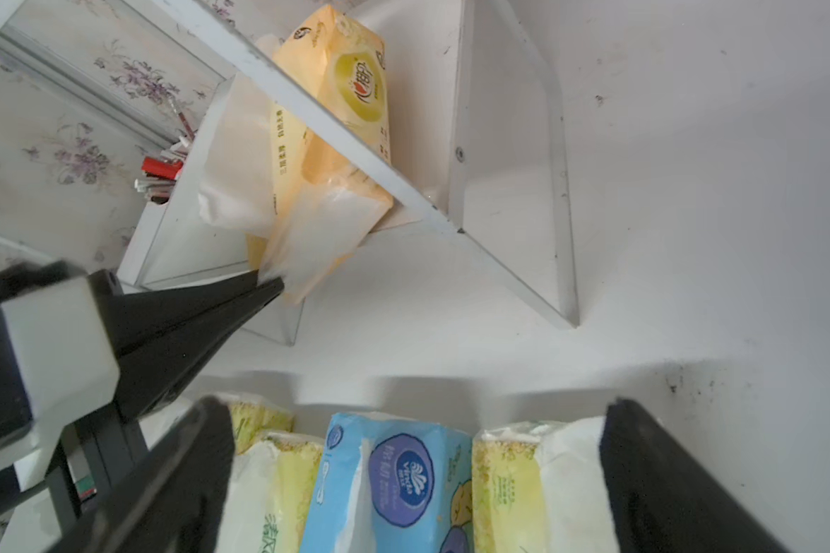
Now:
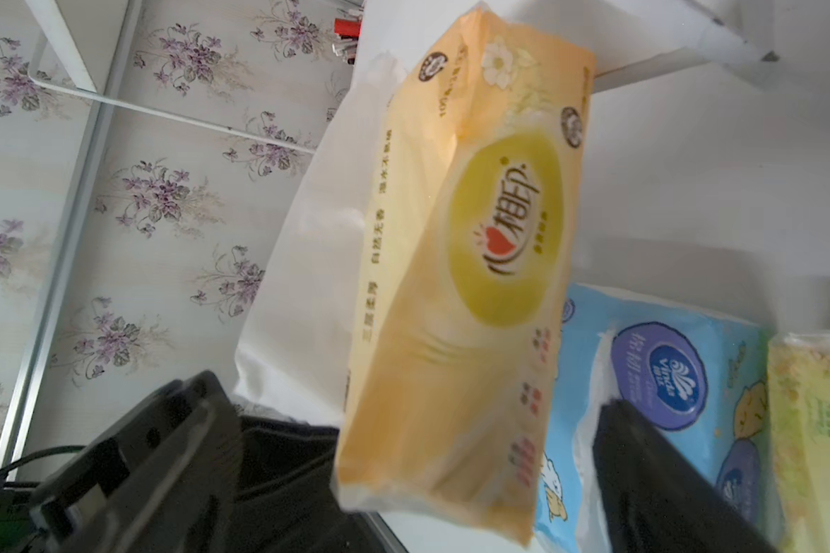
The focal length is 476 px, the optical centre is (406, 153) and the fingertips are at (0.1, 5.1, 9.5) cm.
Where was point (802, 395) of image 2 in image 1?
[491, 476]
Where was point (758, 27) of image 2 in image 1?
[455, 214]
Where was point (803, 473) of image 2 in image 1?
[490, 537]
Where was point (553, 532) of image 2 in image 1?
out of view
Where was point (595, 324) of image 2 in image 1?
[358, 443]
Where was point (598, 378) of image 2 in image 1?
[357, 488]
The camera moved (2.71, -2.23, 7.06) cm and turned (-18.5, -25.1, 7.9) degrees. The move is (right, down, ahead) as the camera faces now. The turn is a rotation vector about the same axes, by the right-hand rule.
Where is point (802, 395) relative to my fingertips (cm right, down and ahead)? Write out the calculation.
Same point in image 1: (491, 476)
Lens distortion: small, but non-square pixels can throw off triangulation
Depth by eye ≈ 19.0 cm
Right of the camera ≈ 15.9 cm
Down from the camera ≈ 9.1 cm
Offset = (right, down, depth) - fingertips = (15.9, 9.1, 19.0) - (0.1, 5.1, 9.5) = (15.8, 4.0, 9.5) cm
Is that point where the fingertips would close? no
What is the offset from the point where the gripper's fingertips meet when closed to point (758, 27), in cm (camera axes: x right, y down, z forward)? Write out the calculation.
Same point in image 1: (455, 214)
Lens distortion: small
Without the rotation = (455, 214) rotated by (18.5, 25.1, -7.9) degrees = (694, 28)
Shift in x = 694 - 758 = -64 px
Pixels from centre = 694 - 406 = 288 px
Depth = (focal length × move right - pixels from centre × move ahead) / shift = (476 × 2.71 - 288 × 7.06) / (-64) = (1289.96 - 2033.28) / (-64) = -743.32 / (-64) = 11.6 cm
Right of the camera ≈ 8.6 cm
Down from the camera ≈ -2.9 cm
Offset = (right, down, depth) - fingertips = (8.6, -2.9, 11.6) - (0.1, 5.1, 9.5) = (8.5, -8.0, 2.1) cm
Is that point where the fingertips would close? no
